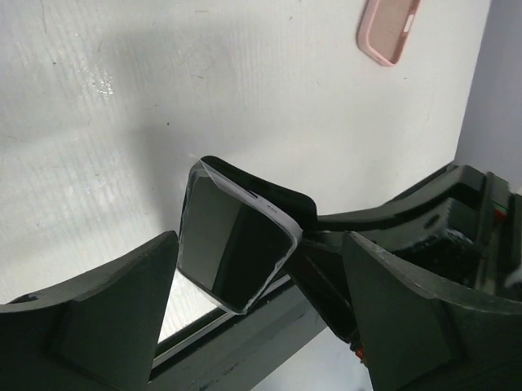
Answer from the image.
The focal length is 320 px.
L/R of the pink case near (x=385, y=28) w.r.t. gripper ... right
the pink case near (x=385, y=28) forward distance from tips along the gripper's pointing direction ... 11.0 inches
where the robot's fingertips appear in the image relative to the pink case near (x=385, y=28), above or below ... below
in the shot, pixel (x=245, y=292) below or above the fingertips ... below
